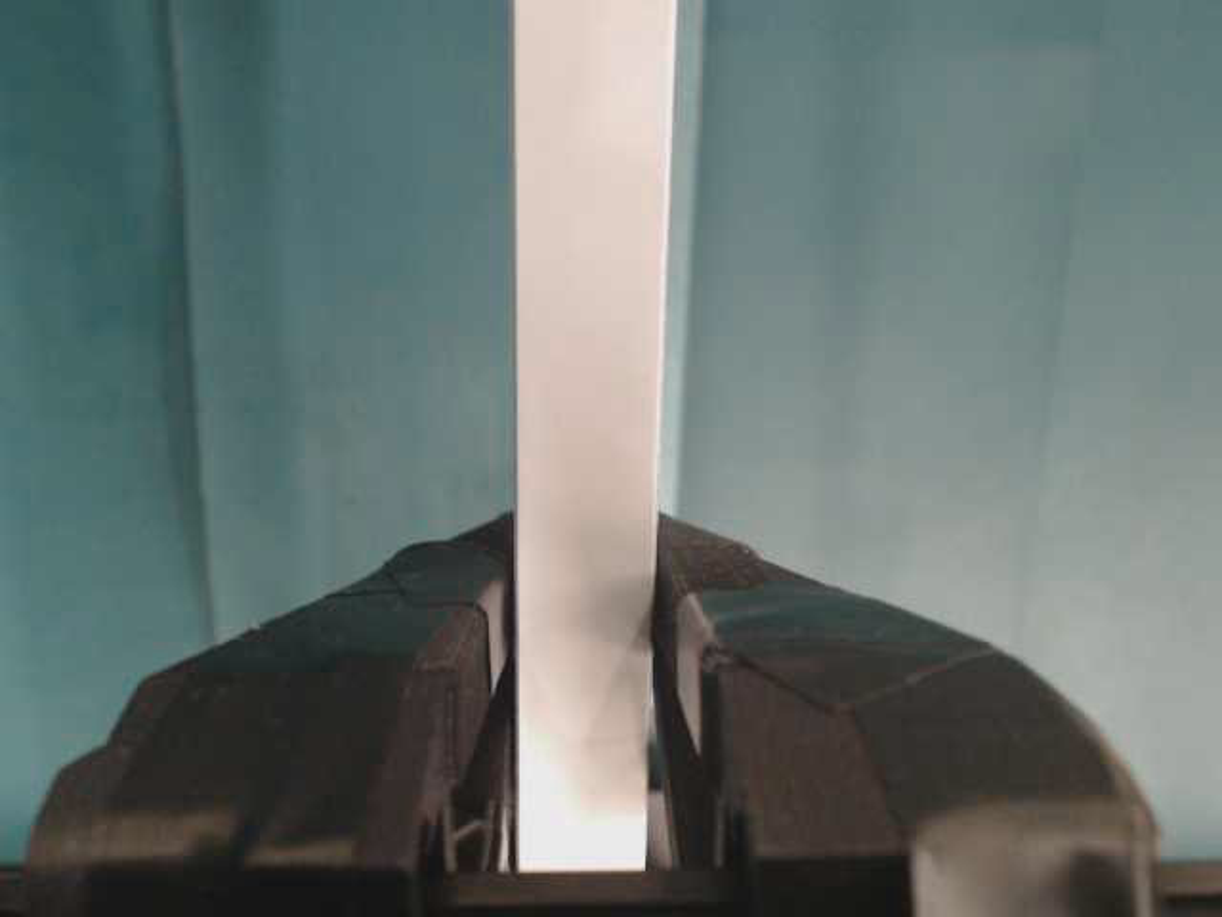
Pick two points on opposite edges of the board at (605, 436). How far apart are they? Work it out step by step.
Real size ≈ 1.5 cm
Edges: (516, 436), (659, 436)
Apparent size = 659 − 516 = 143 px
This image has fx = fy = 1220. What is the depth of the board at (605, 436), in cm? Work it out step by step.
Distance from the camera = focal length × real size / apparent size = 1220 × 1.5 / 143 = 12.8 cm
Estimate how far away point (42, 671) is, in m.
0.512
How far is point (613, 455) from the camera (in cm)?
12.5
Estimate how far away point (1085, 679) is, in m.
0.511
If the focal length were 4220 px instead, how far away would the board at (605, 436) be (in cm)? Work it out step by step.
Distance from the camera = focal length × real size / apparent size = 4220 × 1.5 / 143 = 44.3 cm
